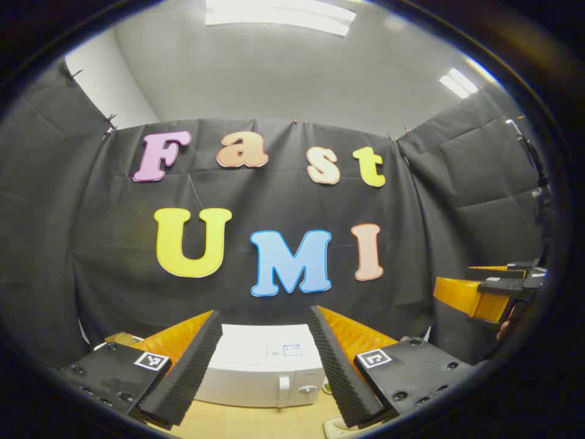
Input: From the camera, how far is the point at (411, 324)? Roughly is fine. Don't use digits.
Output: Seventy-six centimetres.
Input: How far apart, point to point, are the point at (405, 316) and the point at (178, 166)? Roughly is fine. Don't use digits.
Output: One hundred forty-four centimetres.
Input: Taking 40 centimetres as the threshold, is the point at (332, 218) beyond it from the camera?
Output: Yes.
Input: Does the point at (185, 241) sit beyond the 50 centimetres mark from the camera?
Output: Yes.
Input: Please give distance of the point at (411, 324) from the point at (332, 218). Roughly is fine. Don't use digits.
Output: Eighty-one centimetres.
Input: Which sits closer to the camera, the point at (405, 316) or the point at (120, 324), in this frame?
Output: The point at (120, 324).
